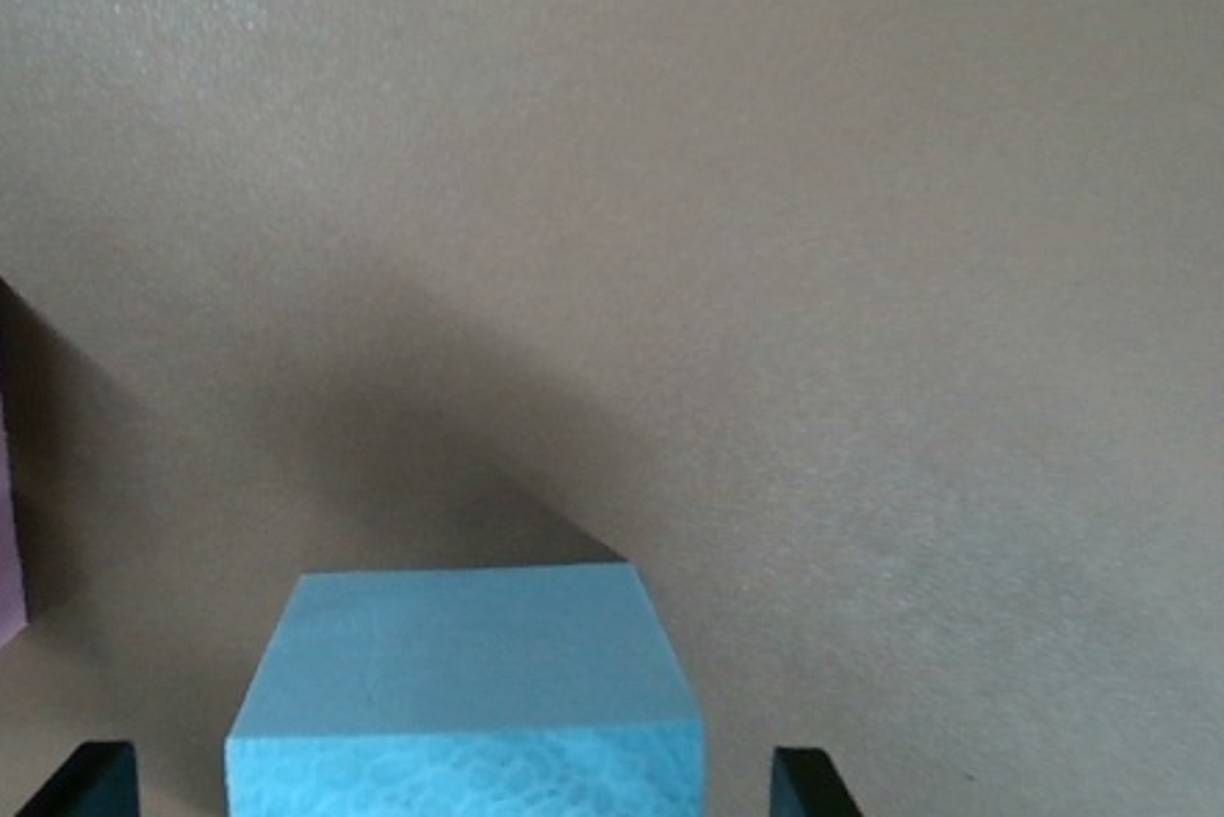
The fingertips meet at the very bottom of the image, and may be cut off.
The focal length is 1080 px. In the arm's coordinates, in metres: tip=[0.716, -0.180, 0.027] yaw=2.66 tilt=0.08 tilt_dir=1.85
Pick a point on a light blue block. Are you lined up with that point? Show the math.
Light blue block: pixel (466, 749)
Going straight down, the gripper lands at: (453, 808)
Error right in the image ≈ 0.003 m
Error up in the image ≈ 0.024 m
Image right, in the arm's axes = (cos(yaw), sin(yaw)) = (cos(2.66), sin(2.66)) = (-0.886, 0.463)
Image up, in the arm's axes = (-sin(yaw), cos(yaw)) = (-0.463, -0.886)
Move = error right × image right + error up × image up = 0.003 × (-0.886, 0.463) + 0.024 × (-0.463, -0.886) = (-0.014, -0.020) m
Goal = tip + move = (0.716, -0.180) + (-0.014, -0.020) = (0.702, -0.200) m
Length of the move = √((-0.014)² + (-0.020)²) = 0.024 m
Lined up (within 0.02 m)? 0.024 ≥ 0.02, so no
